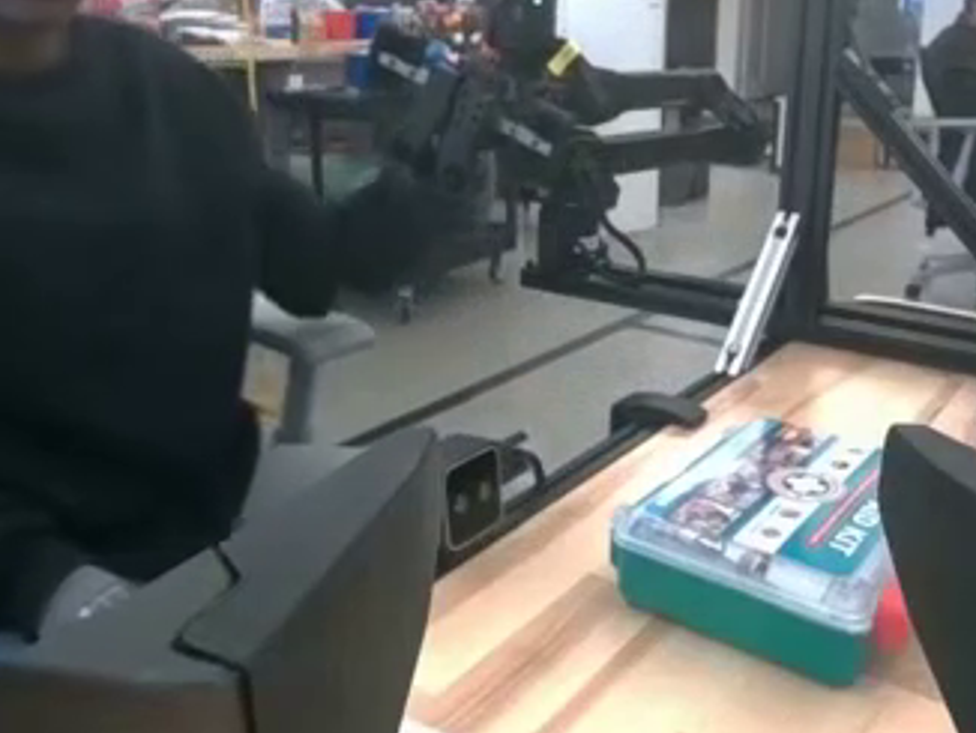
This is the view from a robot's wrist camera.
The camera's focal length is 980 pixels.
Q1. Along the tool's up/down axis, how far is the first-aid box at (761, 537) from the gripper's pointing line? Use a full sentence.
A1. The gripper's vertical error to the first-aid box at (761, 537), expressed in its own frame, is 0.188 m down.

Q2. What forward advance puts the fingertips level with the first-aid box at (761, 537)? Use a full sentence.
A2. The gripper's remaining advance to be level with the first-aid box at (761, 537) is 0.259 m.

Q3. can u tell if the first-aid box at (761, 537) is left or right of gripper
Use a full sentence.
A3. Horizontally, the first-aid box at (761, 537) is offset from the gripper to the right.

